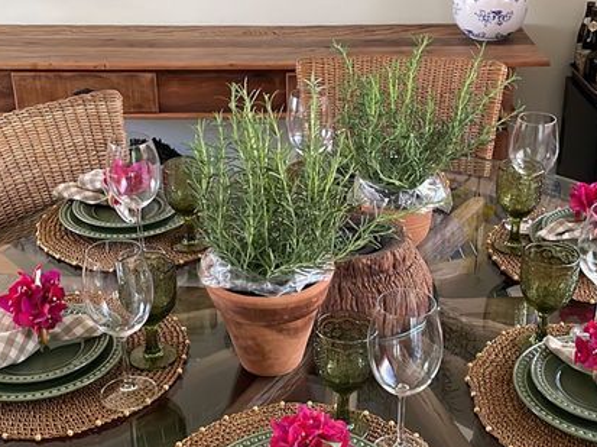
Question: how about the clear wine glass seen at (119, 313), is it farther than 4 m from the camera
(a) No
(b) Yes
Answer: a

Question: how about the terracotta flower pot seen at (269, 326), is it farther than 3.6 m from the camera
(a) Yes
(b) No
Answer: b

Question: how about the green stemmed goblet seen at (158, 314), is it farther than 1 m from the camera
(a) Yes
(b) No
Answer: a

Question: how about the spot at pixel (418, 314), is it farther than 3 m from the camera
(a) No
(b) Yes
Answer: a

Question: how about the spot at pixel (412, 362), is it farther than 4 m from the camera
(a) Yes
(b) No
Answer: b

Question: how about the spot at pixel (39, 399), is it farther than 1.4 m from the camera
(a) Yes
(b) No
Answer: a

